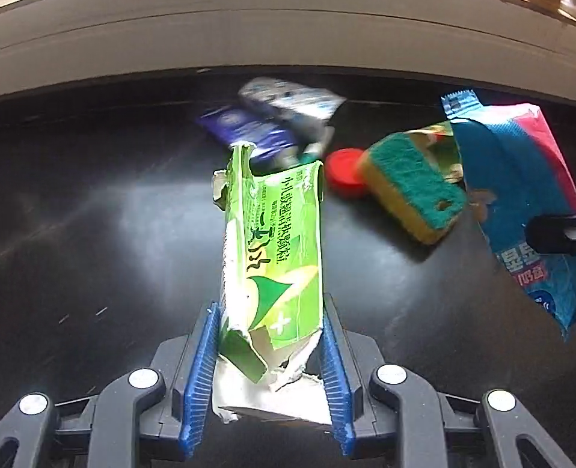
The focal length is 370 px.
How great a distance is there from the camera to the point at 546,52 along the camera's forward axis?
383 millimetres

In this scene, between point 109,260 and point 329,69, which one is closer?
point 109,260

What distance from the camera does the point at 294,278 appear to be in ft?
0.404

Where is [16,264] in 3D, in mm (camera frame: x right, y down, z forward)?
(-259, 32, 284)

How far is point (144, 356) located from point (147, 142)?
0.241 meters

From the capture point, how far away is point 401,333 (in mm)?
272

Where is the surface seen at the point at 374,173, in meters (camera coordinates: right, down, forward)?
(0.077, -0.053, 0.321)

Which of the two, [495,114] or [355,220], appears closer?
[495,114]

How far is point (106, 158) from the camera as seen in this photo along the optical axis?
36.9cm

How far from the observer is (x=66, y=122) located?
40.6cm

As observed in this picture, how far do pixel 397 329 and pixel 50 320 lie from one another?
28.3cm

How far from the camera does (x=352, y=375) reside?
8.4 centimetres

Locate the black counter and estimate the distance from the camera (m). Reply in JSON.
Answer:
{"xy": [20, 259], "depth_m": 0.287}

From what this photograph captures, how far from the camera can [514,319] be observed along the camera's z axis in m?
0.279

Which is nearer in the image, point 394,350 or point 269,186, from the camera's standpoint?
point 269,186

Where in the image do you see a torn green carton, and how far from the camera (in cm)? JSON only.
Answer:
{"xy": [269, 252], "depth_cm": 13.1}

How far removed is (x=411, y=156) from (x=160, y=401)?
1.048 feet

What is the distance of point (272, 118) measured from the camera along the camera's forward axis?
1.270ft

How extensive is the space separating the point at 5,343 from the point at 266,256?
272 mm
